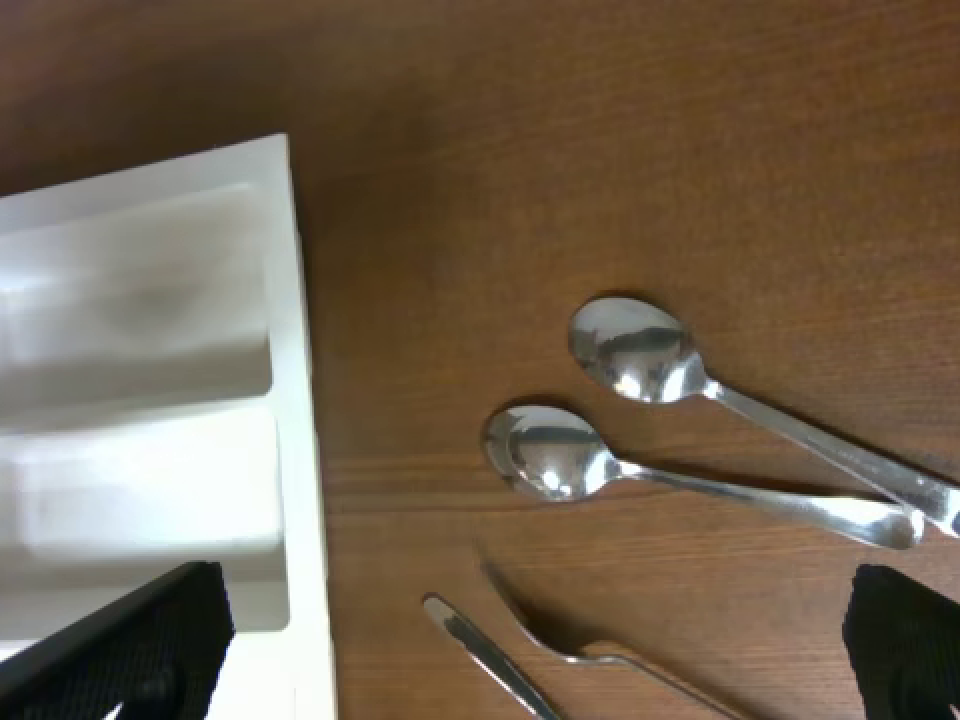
gap fingertips the spoon seen at (631, 343) (cm): 21.1
